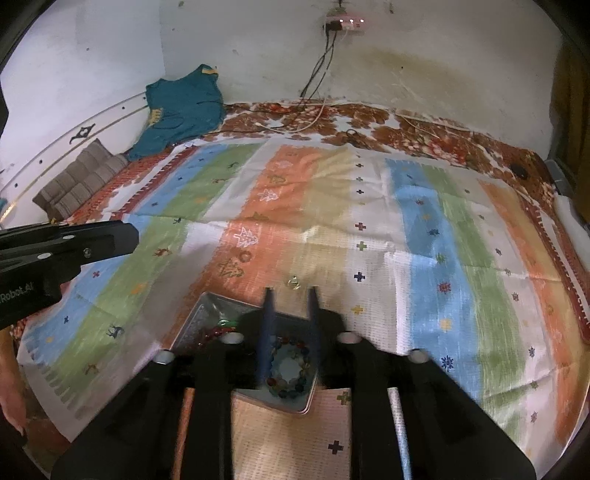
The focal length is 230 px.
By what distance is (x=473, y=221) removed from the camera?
400mm

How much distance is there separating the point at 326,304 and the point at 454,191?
47.8 cm

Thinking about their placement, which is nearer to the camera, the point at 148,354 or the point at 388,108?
the point at 148,354

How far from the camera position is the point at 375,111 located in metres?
0.770

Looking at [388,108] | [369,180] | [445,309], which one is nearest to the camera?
[445,309]

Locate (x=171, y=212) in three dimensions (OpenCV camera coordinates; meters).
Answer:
(-0.264, -0.061, 0.432)

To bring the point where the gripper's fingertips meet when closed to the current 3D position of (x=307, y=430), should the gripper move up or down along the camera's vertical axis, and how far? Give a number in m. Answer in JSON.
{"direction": "down", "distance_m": 0.153}

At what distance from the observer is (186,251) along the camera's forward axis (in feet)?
1.162

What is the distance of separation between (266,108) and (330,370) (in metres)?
1.029

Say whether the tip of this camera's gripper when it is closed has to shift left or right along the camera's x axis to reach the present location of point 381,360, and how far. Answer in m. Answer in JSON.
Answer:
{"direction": "right", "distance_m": 0.029}

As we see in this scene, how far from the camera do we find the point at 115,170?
602 millimetres

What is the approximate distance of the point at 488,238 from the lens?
36.0 cm

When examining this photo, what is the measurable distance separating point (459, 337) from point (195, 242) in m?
0.443

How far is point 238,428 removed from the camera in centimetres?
17.1

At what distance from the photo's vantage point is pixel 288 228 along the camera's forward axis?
38.2cm

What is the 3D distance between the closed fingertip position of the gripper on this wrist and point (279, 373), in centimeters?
14.2

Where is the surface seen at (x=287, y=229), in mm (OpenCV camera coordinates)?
(-13, -20, 380)

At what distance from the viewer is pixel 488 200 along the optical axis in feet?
1.512

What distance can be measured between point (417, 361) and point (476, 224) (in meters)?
0.504

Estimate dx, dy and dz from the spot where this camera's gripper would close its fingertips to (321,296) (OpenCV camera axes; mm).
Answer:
(35, 38, 170)

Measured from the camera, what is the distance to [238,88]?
35.53 inches

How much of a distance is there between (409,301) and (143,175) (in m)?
0.770

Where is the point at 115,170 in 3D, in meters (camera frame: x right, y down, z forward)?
(-0.651, -0.256, 0.603)

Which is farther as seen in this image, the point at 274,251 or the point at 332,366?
the point at 274,251

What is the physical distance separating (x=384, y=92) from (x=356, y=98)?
0.431 feet

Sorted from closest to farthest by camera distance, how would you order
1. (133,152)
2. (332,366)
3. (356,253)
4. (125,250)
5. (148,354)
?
(332,366) < (125,250) < (148,354) < (356,253) < (133,152)

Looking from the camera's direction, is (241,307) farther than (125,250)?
Yes
